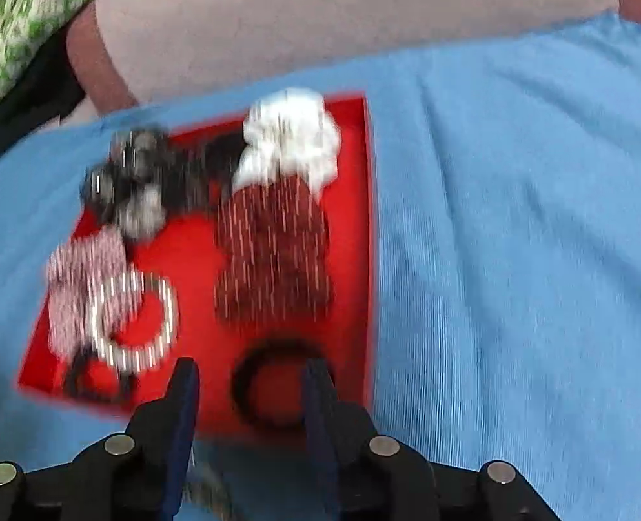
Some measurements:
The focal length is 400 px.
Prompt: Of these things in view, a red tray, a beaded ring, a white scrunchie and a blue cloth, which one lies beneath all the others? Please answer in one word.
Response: Cloth

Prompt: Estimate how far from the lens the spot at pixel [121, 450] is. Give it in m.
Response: 0.068 m.

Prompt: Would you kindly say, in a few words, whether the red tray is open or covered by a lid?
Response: Open, with no lid

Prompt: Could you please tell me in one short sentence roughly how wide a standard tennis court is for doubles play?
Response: A doubles tennis court is about 11 metres (36 feet) wide.

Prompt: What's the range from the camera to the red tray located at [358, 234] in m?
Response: 0.248 m.

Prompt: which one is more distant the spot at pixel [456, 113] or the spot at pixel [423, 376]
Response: The spot at pixel [456, 113].

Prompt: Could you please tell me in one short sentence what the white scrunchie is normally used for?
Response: It is normally used for tying back hair.

